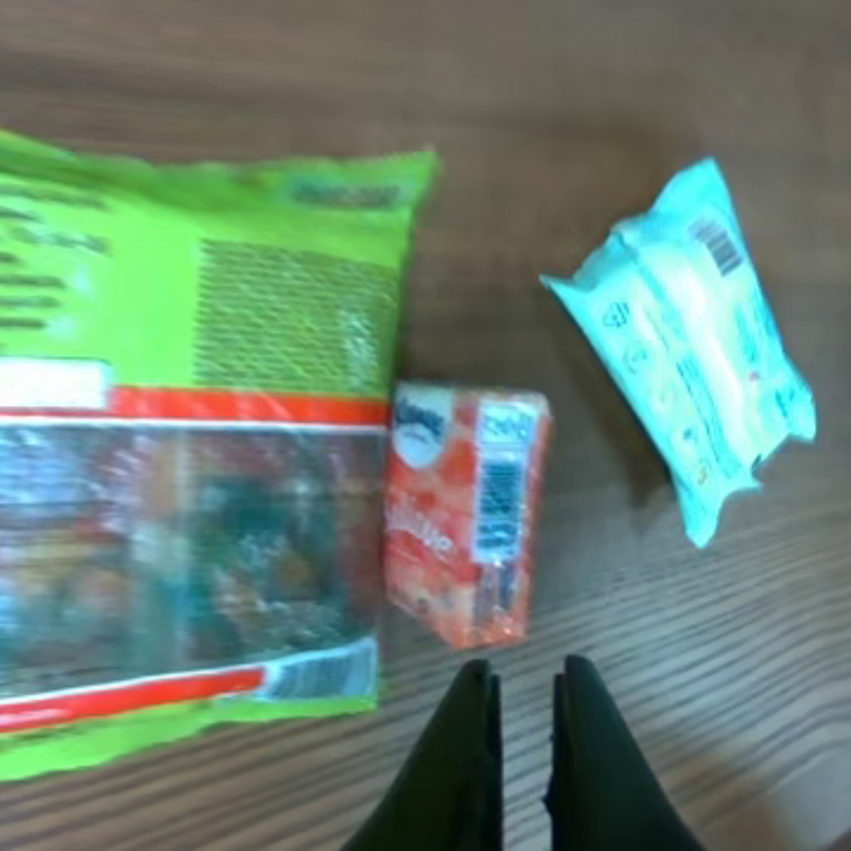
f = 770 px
Question: Numbering the items starting from the image's right edge, which gets number 1, the barcode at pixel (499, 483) or the packet at pixel (663, 299)?
(A) the barcode (B) the packet
Answer: B

Question: Does moving the packet at pixel (663, 299) a short way to the right in the image take it farther from the barcode?
(A) no (B) yes
Answer: B

Question: Ranking the objects by how close they appear to the image's bottom edge, closest first, does the packet at pixel (663, 299) rank above the barcode?
(A) no (B) yes
Answer: A

